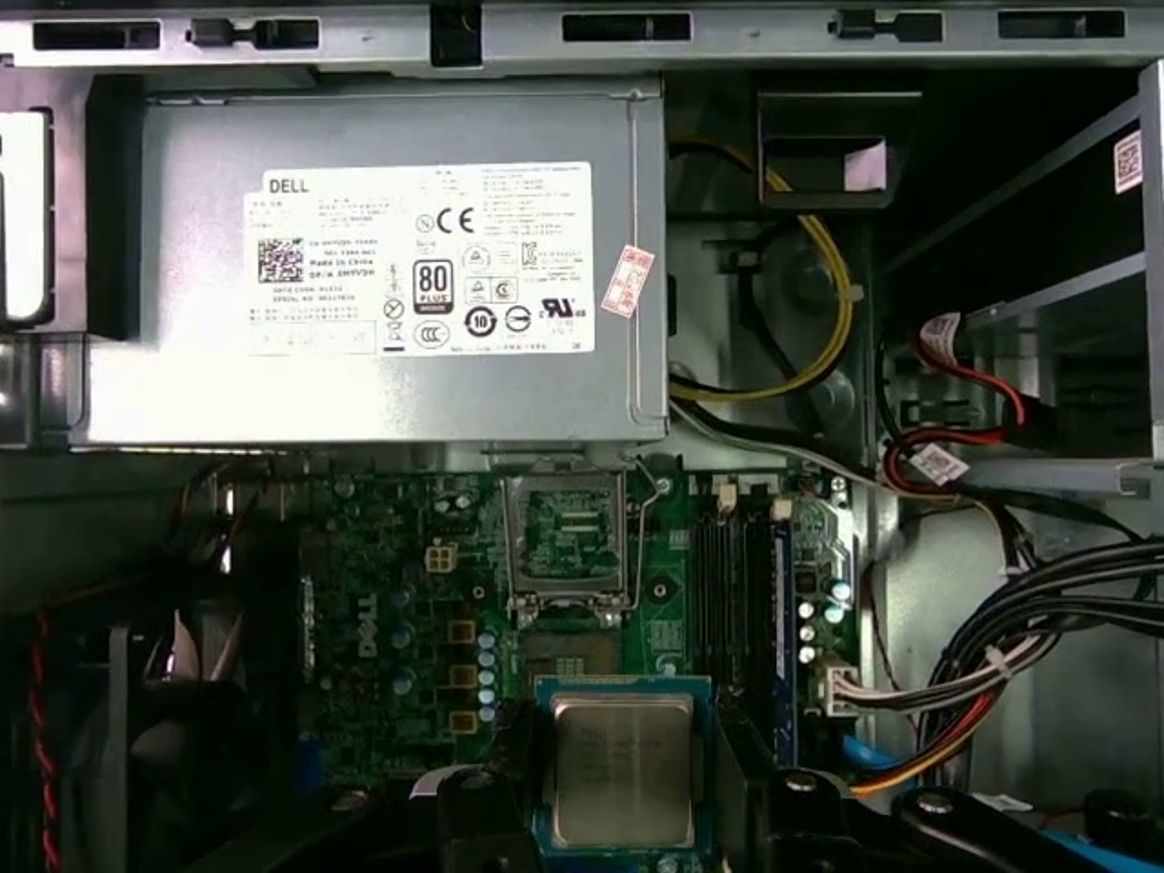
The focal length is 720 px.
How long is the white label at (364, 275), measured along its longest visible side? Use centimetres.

7.7

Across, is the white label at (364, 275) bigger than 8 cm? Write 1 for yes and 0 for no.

0

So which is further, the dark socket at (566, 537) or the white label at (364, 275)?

dark socket

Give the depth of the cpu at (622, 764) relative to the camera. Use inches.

5.9

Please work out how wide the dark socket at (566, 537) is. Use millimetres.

46

